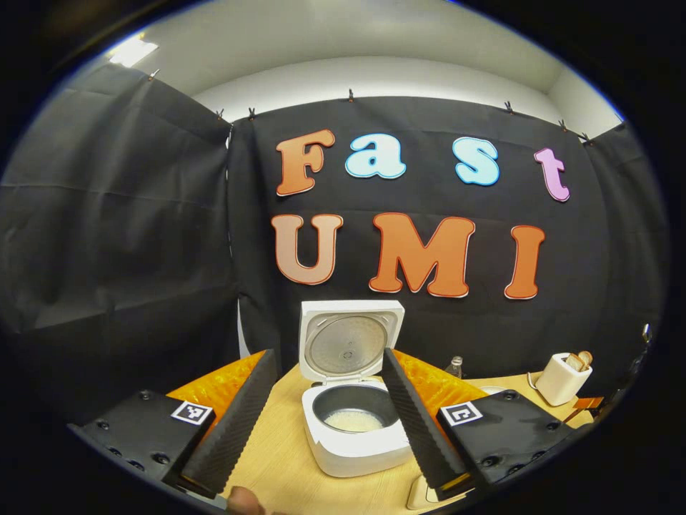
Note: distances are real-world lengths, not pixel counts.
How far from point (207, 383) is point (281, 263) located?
2.911 ft

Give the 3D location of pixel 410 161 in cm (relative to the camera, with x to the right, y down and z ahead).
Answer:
(26.0, -40.9, 76.4)

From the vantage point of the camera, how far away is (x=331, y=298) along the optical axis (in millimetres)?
888

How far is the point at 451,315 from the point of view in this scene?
74.4cm

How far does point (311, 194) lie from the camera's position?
87.6 cm

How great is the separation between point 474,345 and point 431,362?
0.619 feet

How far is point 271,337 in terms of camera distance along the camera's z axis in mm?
1052

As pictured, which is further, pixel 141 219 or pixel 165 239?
pixel 165 239

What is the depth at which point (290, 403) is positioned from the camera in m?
0.57

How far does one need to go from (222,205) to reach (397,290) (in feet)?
2.94

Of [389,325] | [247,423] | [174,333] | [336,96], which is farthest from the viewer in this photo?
[336,96]

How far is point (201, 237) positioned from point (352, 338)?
2.518ft

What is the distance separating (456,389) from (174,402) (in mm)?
132

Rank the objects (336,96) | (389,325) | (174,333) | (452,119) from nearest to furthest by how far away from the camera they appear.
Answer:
1. (389,325)
2. (174,333)
3. (452,119)
4. (336,96)

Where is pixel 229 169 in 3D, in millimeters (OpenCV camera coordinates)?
(-568, -508, 972)

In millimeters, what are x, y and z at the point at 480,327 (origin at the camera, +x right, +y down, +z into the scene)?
(524, 296, 710)

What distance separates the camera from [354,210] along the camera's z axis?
32.58 inches

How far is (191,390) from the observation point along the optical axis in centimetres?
7.8

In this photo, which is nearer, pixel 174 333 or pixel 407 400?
pixel 407 400

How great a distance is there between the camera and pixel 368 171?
810 millimetres

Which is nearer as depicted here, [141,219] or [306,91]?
[141,219]

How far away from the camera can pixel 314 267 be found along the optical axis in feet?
2.94

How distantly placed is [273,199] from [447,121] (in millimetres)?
854
